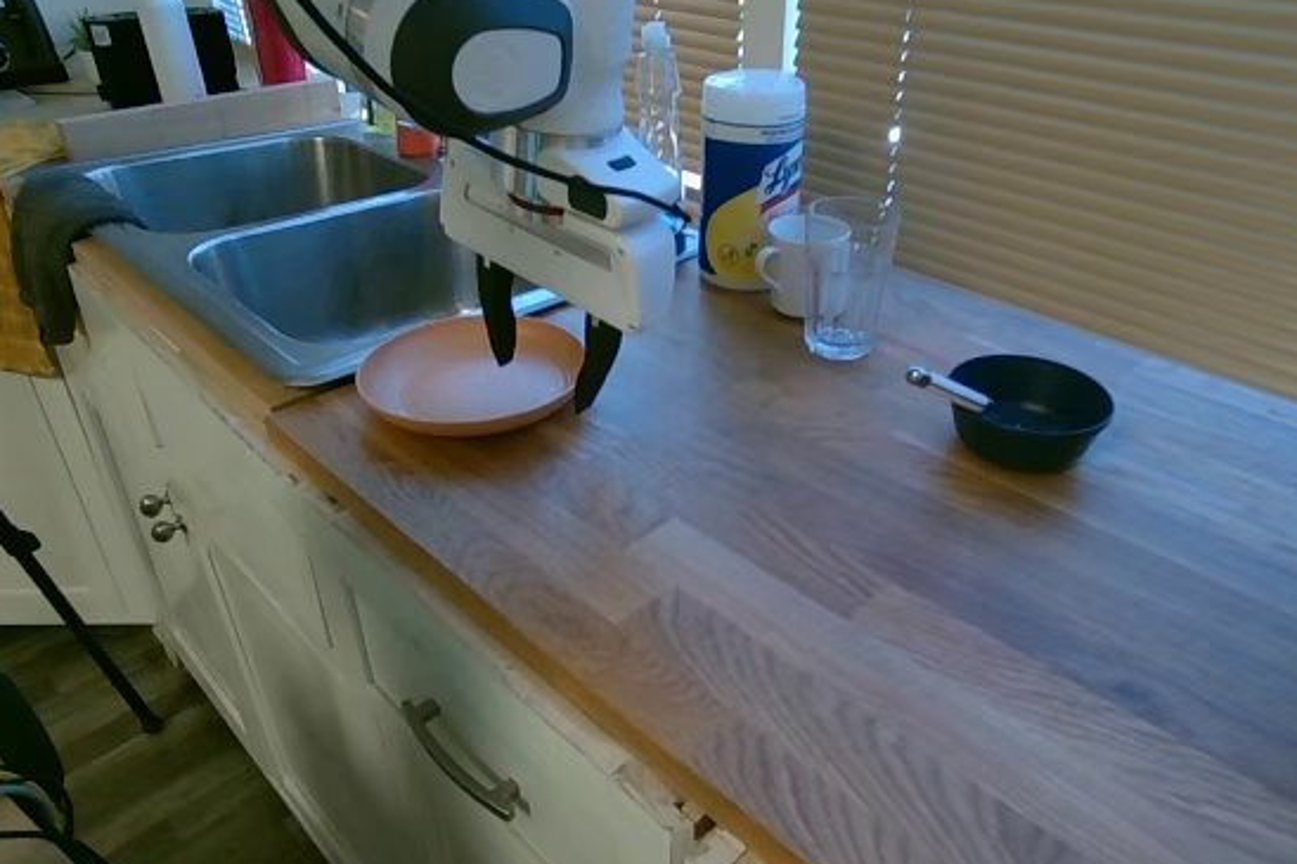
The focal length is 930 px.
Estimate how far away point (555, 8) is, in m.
0.505
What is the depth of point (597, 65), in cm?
55.5
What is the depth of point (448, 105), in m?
0.491
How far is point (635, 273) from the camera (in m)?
0.594
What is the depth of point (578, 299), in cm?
64.4
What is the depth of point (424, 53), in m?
0.472
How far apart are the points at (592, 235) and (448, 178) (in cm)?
14.3
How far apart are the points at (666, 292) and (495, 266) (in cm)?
14.9
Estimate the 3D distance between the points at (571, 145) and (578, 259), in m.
0.079
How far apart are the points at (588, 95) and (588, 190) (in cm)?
5.6
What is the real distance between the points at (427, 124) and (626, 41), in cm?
13.9
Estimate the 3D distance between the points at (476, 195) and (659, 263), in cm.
15.7
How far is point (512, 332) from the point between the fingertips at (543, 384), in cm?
4.8
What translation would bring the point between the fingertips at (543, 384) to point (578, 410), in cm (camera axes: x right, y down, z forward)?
3.1, 2.1, -3.0
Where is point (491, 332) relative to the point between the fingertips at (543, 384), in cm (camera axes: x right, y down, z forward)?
-4.0, -4.1, -0.5
